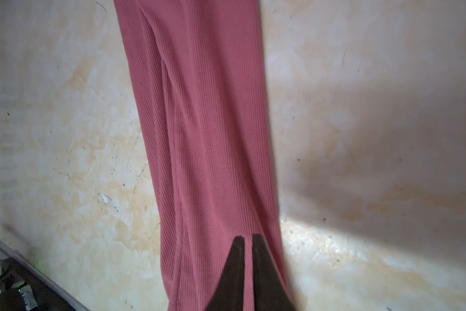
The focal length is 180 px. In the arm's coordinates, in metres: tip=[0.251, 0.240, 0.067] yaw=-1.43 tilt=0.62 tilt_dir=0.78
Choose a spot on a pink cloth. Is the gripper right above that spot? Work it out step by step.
Pink cloth: at (200, 118)
Where the gripper would land: (269, 218)
Offset right in the picture ≈ -0.055 m
Offset up in the picture ≈ 0.074 m
Picture right, in the arm's axes = (cos(yaw), sin(yaw)) = (cos(-1.43), sin(-1.43)) = (0.140, -0.990)
Picture up, in the arm's axes = (-sin(yaw), cos(yaw)) = (0.990, 0.140)
Move = offset right × picture right + offset up × picture up = -0.055 × (0.140, -0.990) + 0.074 × (0.990, 0.140) = (0.066, 0.065) m
Target = tip + move = (0.251, 0.240) + (0.066, 0.065) = (0.317, 0.305) m
Distance to move = √(0.066² + 0.065²) = 0.093 m
Lined up (within 0.02 m)? 0.093 ≥ 0.02, so no
